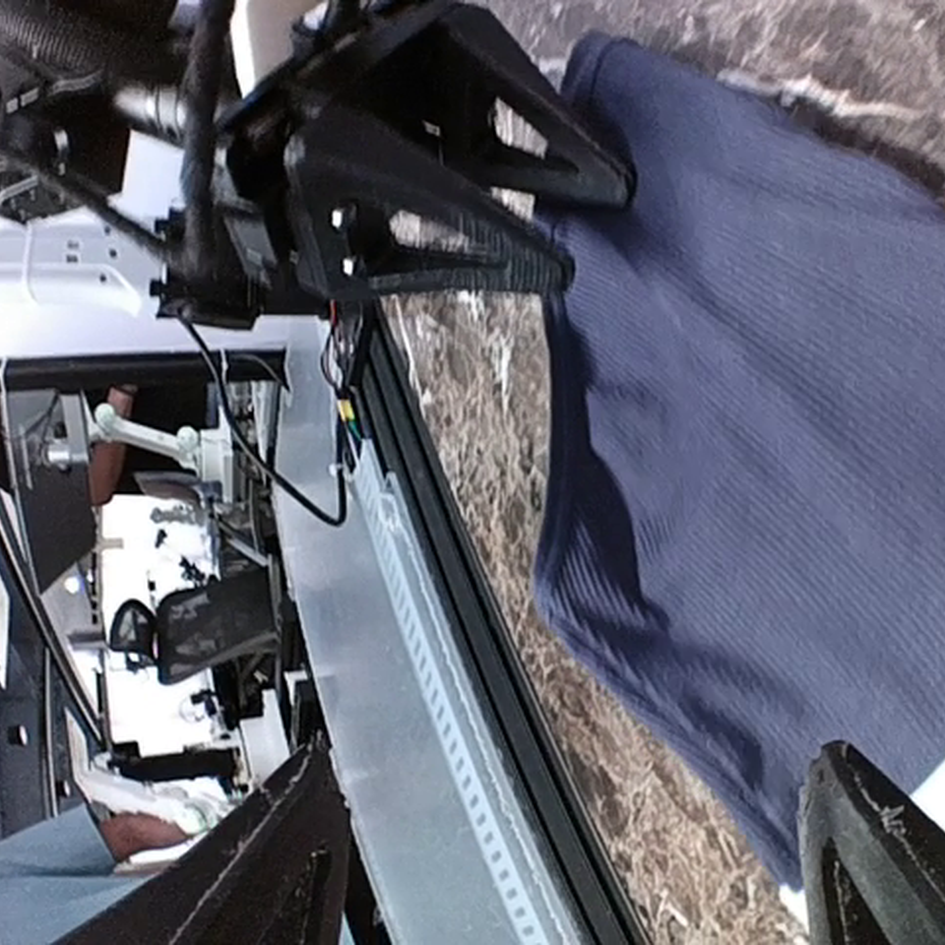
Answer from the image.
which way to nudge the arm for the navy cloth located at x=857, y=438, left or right Right!
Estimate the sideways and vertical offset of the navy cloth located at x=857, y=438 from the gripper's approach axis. Right by 5.9 cm / up by 3.7 cm
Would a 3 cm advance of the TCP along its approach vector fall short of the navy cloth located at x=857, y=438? yes
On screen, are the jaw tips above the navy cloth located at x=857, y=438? No
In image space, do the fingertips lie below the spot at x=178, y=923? No
